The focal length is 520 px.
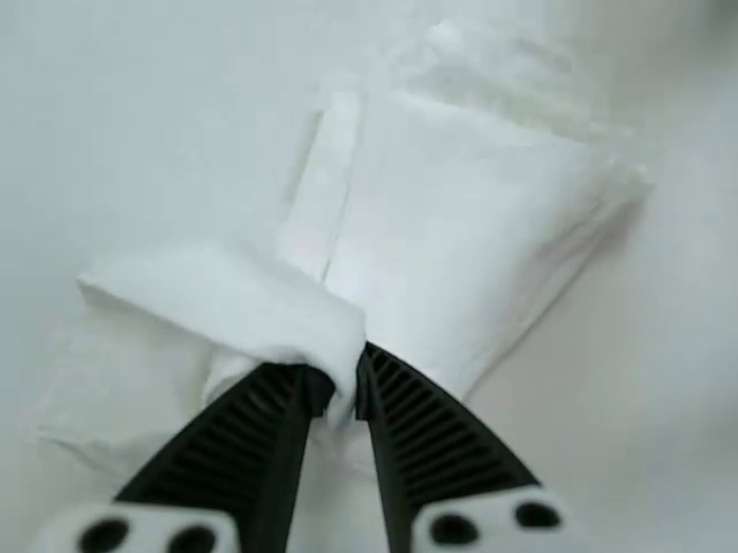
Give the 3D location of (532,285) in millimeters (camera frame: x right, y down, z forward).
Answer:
(68, 4, 218)

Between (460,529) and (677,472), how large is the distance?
7.97 inches

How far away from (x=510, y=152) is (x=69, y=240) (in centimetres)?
20.6

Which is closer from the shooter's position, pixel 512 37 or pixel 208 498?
pixel 208 498

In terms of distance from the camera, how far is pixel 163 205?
0.788 ft

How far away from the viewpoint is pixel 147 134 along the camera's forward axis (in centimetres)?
23.6

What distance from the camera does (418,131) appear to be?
0.22 metres

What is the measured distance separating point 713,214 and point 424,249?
117 mm

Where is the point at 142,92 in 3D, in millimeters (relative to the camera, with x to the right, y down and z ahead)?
(-101, -82, 233)

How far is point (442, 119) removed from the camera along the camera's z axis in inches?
8.58

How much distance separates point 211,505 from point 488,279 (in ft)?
0.51

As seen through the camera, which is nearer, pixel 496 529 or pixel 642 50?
pixel 496 529

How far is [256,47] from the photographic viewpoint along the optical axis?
0.22 m

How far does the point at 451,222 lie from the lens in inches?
8.44

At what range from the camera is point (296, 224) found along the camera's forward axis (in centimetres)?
22.5

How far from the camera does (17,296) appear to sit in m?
0.26

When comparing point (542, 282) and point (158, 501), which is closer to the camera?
point (158, 501)

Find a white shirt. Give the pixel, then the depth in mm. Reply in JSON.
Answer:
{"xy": [461, 242], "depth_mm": 213}
